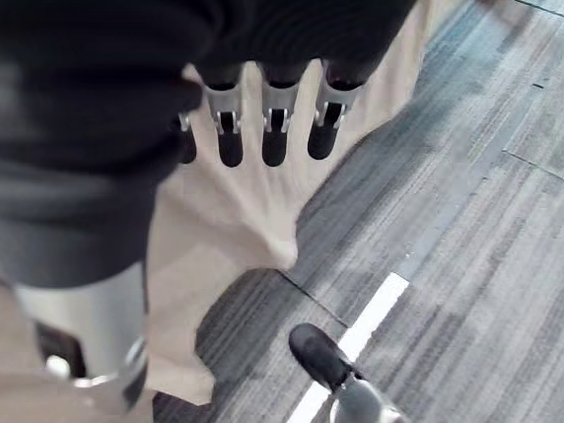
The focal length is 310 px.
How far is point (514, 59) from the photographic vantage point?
743 millimetres

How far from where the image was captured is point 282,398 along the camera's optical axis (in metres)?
0.53

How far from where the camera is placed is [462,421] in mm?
481

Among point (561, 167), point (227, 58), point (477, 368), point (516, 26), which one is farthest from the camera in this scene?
point (516, 26)

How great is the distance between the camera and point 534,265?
557mm

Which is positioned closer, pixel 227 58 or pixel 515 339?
pixel 227 58

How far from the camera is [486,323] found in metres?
0.53

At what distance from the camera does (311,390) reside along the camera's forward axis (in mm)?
528

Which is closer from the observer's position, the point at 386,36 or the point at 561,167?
the point at 386,36

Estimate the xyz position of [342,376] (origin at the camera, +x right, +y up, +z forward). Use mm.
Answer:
(100, -272, 500)

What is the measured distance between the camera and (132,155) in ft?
0.20

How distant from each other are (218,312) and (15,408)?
387 millimetres

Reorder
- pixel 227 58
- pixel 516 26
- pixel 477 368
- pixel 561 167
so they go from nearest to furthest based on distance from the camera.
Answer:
pixel 227 58 → pixel 477 368 → pixel 561 167 → pixel 516 26

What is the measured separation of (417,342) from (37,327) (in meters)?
0.59

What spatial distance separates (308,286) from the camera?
1.935 feet

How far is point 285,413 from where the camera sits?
52.4 cm

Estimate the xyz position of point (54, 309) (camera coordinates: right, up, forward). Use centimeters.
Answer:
(-4.7, -2.0, 6.1)

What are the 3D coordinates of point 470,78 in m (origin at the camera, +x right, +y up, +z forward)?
(0.425, 0.299, 0.732)

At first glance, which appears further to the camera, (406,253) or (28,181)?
(406,253)

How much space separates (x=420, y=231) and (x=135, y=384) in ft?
1.98

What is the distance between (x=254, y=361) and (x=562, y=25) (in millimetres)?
1041

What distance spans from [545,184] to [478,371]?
37.6 centimetres

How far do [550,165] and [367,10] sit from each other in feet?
2.46
